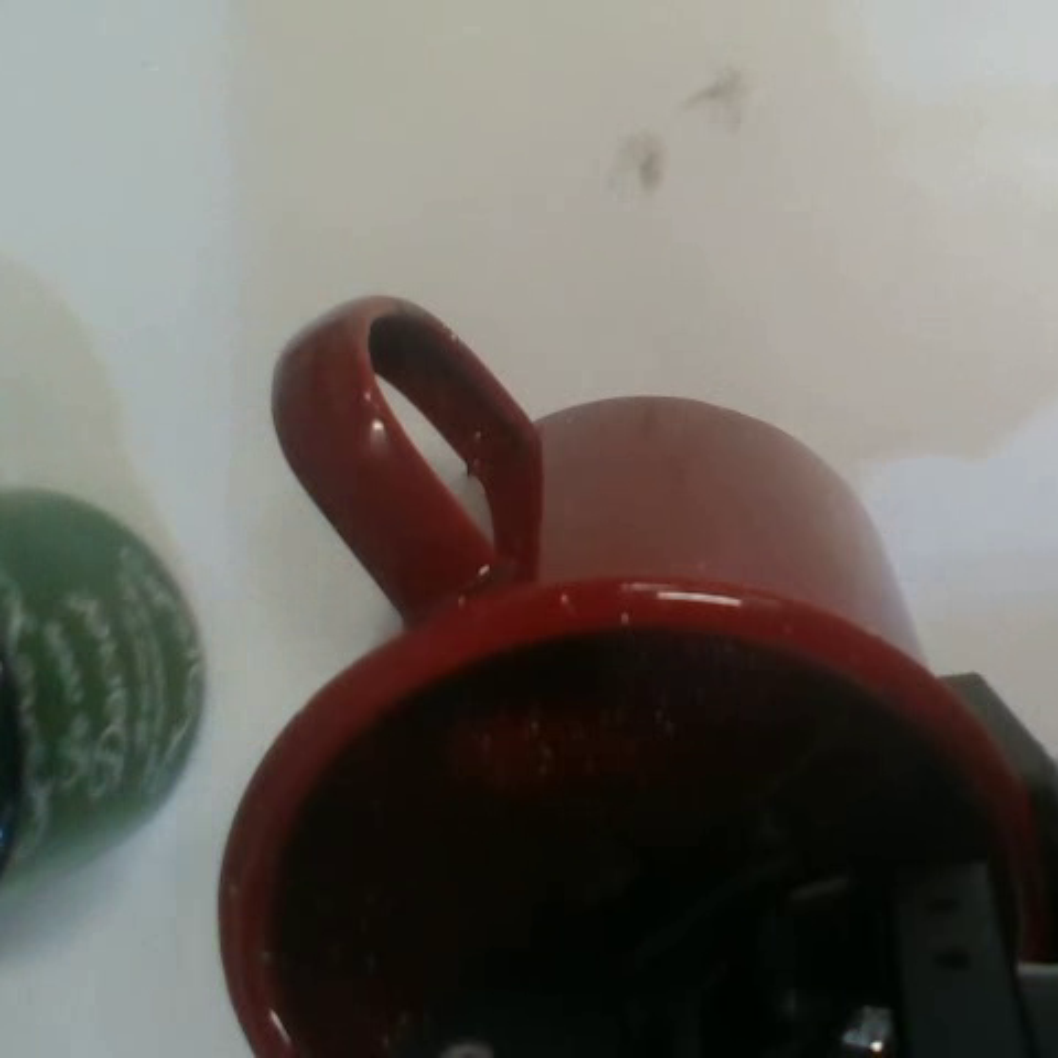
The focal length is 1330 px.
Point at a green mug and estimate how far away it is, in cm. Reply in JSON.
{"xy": [91, 664], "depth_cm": 24.2}
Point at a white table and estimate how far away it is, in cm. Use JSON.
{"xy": [992, 263], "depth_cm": 27.1}
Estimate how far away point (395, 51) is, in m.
0.279
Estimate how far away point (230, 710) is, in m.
0.290
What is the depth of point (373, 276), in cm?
28.2
